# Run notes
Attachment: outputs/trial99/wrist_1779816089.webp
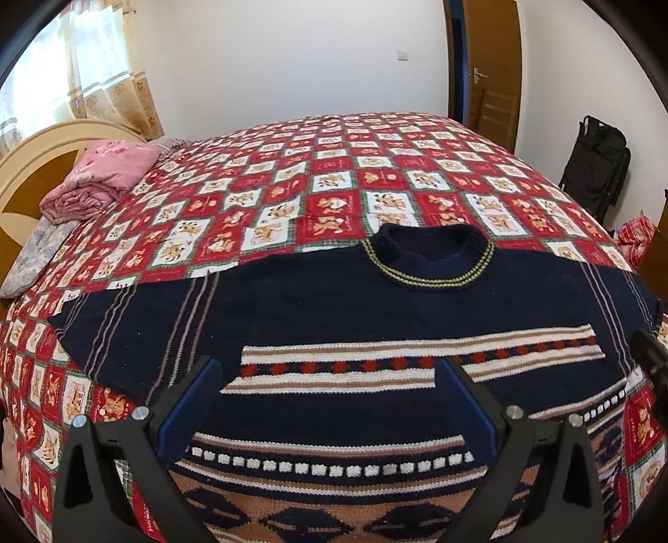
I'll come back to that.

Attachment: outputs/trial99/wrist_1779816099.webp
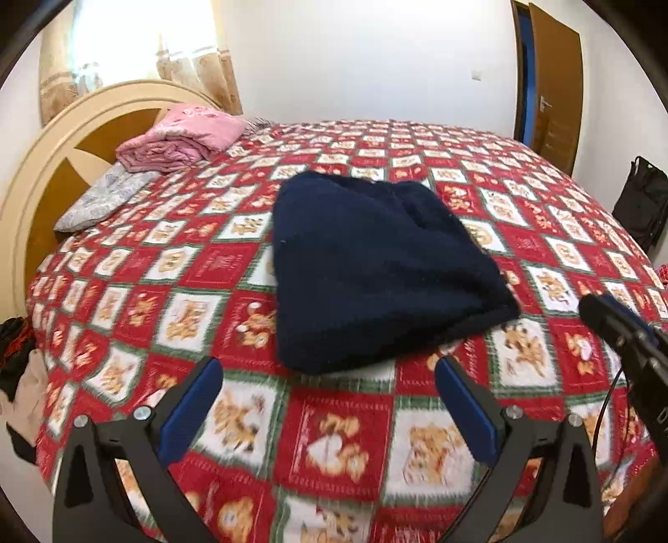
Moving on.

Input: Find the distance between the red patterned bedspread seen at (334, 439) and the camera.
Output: 17.6 cm.
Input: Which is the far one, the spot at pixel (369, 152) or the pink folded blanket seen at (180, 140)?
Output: The pink folded blanket seen at (180, 140).
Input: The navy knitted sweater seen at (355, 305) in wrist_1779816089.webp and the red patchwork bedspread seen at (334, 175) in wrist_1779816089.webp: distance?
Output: 33.9 cm.
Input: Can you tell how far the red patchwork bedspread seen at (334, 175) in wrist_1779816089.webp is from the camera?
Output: 48.5 cm.
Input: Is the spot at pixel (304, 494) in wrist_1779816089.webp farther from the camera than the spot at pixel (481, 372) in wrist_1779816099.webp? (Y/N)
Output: N.
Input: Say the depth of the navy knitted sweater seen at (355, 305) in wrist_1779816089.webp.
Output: 24.7 cm.
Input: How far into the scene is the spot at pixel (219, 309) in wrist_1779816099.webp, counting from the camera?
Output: 26.8 cm.
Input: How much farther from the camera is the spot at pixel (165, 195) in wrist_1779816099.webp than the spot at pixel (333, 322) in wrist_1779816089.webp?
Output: 36.6 cm.
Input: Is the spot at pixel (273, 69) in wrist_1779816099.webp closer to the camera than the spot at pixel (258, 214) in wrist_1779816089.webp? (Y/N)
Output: N.
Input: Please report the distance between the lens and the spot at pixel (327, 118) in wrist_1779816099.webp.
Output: 179.9 cm.
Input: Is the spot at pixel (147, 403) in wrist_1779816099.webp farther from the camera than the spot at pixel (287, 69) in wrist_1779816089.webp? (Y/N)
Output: N.
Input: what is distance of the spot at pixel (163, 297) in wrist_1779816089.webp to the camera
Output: 29.3 cm.
